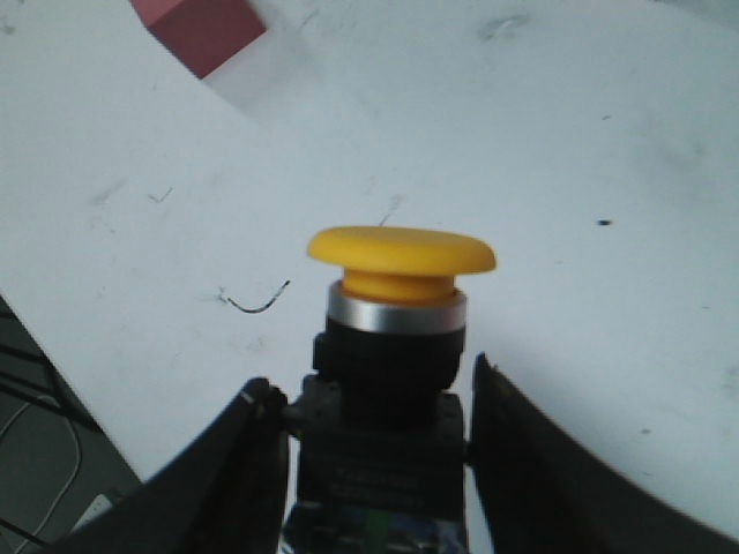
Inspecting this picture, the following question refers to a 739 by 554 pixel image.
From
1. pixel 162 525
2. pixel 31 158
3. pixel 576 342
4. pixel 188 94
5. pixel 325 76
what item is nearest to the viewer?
pixel 162 525

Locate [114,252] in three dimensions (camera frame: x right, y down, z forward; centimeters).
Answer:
(-16.6, -0.8, 37.8)

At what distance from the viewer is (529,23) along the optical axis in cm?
33.4

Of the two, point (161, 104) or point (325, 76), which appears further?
point (161, 104)

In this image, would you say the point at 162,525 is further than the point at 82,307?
No

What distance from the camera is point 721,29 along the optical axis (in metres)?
0.301

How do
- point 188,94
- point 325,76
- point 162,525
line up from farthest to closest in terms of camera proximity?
point 188,94
point 325,76
point 162,525

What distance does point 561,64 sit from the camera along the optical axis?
32.2 centimetres

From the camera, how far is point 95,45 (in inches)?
17.02

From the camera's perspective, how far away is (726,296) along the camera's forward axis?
10.58 inches

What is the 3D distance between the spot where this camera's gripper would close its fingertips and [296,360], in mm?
211

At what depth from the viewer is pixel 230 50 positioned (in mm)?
387

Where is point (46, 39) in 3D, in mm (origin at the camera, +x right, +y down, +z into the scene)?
(-250, -175, 449)

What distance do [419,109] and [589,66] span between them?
96 millimetres

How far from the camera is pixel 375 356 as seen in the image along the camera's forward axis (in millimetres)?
106

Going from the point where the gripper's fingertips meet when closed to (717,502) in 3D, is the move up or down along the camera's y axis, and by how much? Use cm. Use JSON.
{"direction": "down", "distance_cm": 7.3}

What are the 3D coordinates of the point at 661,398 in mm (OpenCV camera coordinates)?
(137, 63, 267)

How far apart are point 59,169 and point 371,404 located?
1.275 ft

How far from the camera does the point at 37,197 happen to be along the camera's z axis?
41.0cm

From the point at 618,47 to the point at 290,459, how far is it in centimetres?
31.4

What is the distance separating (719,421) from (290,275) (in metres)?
0.228

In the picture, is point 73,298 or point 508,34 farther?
point 73,298

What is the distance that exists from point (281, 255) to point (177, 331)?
0.079 m

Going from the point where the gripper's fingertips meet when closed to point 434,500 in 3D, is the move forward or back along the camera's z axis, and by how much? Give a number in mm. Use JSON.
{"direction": "back", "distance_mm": 18}

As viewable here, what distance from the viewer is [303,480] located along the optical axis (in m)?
0.080

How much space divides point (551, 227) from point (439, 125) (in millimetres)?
90

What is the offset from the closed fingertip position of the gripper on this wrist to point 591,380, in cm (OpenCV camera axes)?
(10.6, 2.4, 16.0)
